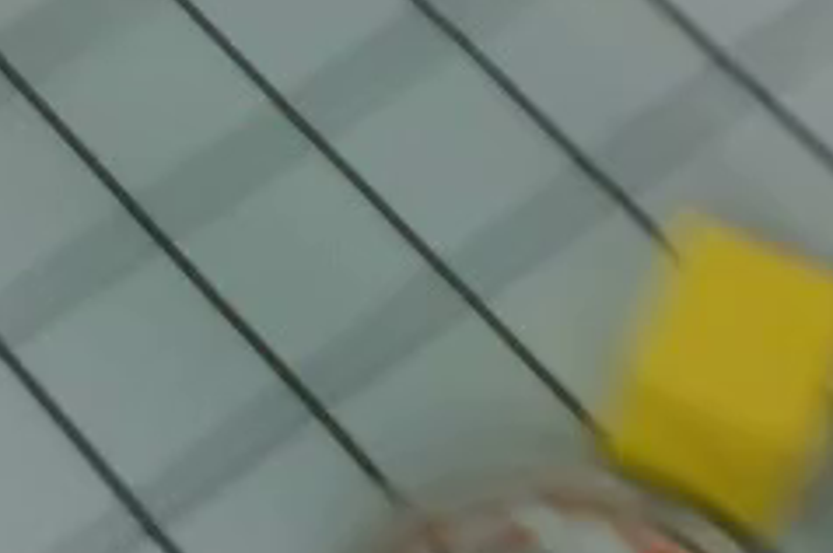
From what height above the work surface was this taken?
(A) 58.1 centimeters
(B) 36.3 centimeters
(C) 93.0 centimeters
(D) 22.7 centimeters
B
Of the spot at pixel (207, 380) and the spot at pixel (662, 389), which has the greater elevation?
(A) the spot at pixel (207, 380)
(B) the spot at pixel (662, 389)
B
